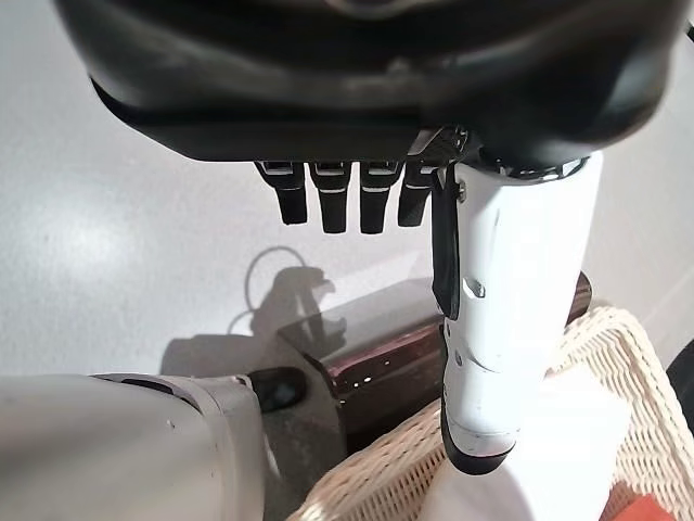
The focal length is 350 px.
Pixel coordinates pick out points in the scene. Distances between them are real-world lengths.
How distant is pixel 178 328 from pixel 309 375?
0.226 m

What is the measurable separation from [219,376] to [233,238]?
0.229m

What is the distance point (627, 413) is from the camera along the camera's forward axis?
12.61 inches

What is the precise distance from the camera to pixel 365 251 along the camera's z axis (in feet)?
2.209

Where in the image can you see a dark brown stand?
(380, 347)

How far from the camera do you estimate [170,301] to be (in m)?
0.572

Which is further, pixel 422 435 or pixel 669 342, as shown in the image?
pixel 669 342

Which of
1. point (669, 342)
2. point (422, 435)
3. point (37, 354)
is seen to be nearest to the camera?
point (422, 435)

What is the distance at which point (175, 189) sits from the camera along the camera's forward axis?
60.4cm

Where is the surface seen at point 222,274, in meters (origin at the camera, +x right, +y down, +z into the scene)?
(-0.225, 0.033, 0.600)

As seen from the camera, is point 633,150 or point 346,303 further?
point 633,150

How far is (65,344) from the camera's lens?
0.526m

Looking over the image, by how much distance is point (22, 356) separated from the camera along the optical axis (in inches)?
20.10

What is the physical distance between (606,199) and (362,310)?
67.8cm

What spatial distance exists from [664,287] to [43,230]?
1.276 m

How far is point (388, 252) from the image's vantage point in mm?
685

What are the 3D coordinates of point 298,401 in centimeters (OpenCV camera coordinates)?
(-9.3, 24.2, 58.2)

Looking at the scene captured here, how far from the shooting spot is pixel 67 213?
557mm
